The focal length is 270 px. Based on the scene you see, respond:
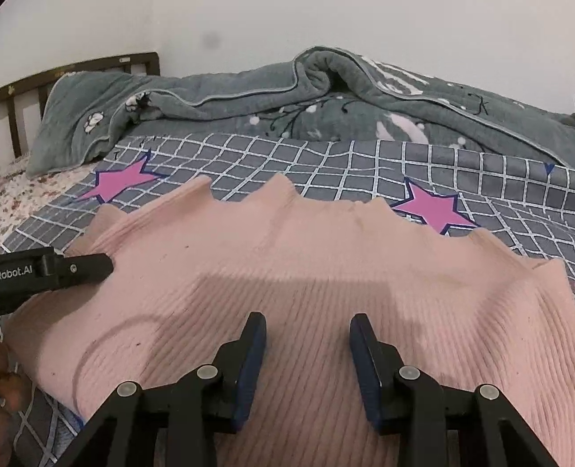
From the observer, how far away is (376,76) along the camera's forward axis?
1.548 ft

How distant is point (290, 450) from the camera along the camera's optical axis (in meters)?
0.072

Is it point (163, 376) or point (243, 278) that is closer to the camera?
point (163, 376)

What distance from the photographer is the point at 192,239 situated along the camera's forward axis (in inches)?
7.65

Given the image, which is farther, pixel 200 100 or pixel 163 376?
pixel 200 100

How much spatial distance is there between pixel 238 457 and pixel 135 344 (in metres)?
0.072

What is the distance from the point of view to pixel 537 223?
254 mm

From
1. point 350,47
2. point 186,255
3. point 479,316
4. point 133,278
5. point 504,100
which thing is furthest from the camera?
point 350,47

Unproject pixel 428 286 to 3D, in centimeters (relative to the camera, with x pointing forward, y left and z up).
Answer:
(14.8, -8.5, -3.1)

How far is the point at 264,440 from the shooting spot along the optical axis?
7.5cm

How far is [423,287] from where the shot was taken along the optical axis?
0.483ft

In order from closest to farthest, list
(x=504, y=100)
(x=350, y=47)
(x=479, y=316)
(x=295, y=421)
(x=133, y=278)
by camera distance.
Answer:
(x=295, y=421) → (x=479, y=316) → (x=133, y=278) → (x=504, y=100) → (x=350, y=47)

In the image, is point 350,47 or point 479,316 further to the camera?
point 350,47

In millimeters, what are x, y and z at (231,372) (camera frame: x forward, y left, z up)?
(76, 18, -42)

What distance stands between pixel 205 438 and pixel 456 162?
17.59 inches

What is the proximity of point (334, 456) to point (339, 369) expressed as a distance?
0.038 meters

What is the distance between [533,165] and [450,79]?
48.2 cm

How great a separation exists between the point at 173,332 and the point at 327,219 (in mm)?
159

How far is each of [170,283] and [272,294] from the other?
61 millimetres

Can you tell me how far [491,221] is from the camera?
10.66 inches

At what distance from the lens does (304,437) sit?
2.98 inches

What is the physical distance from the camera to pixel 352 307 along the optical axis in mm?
134

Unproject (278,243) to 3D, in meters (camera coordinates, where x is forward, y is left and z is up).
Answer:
(0.194, 0.007, -0.007)
